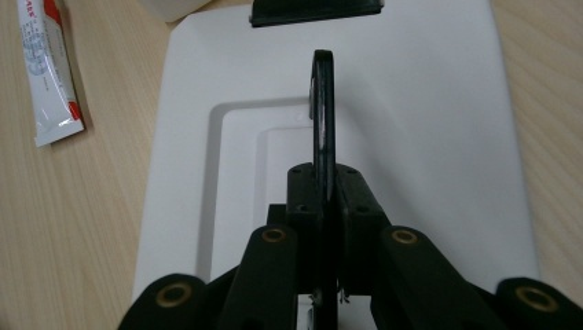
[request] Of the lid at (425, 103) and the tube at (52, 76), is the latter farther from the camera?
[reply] Yes
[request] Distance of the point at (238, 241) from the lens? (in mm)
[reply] Approximately 141 millimeters
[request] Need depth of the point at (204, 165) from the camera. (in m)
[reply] Approximately 0.150 meters
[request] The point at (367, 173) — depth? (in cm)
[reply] Approximately 13.7 centimeters
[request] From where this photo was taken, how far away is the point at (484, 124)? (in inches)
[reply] Approximately 5.3 inches
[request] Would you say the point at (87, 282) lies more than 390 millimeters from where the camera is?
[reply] No
